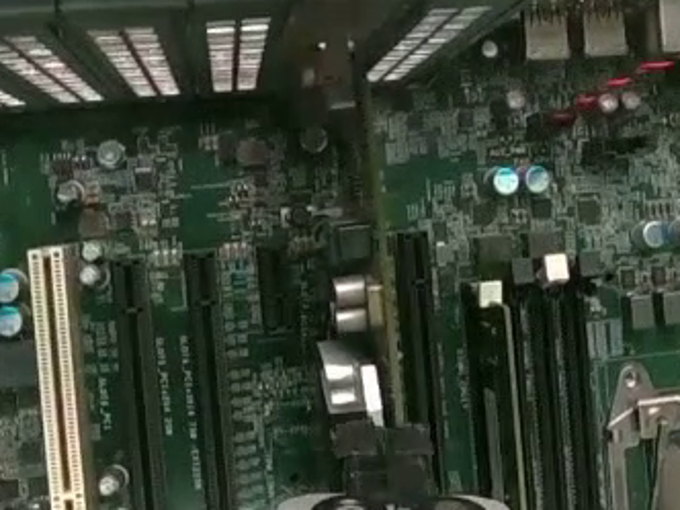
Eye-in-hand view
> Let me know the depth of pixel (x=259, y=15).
approximately 138 mm
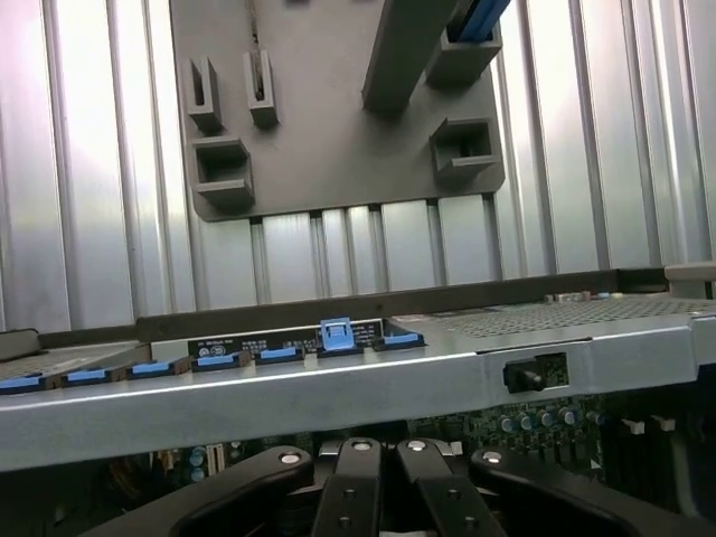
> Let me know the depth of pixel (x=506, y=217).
approximately 304 mm
